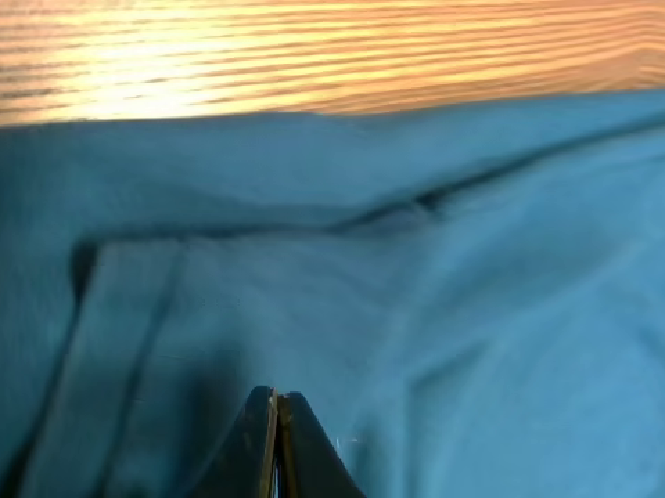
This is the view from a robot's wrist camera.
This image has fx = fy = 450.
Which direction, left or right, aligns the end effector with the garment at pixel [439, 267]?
right
